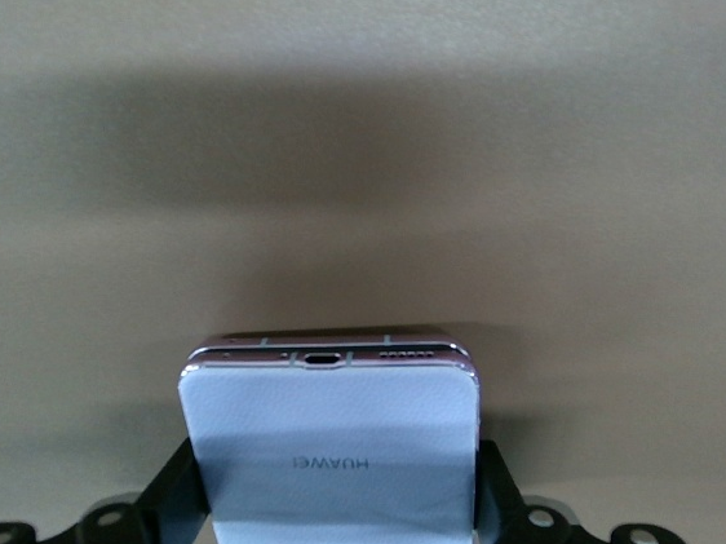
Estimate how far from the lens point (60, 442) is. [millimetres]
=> 149
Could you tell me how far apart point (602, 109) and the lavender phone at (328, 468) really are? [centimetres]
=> 10.8
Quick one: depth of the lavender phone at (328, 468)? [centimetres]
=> 13.0
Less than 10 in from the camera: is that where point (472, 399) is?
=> Yes.
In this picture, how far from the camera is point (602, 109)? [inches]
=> 4.2
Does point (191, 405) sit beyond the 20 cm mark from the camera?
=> No.
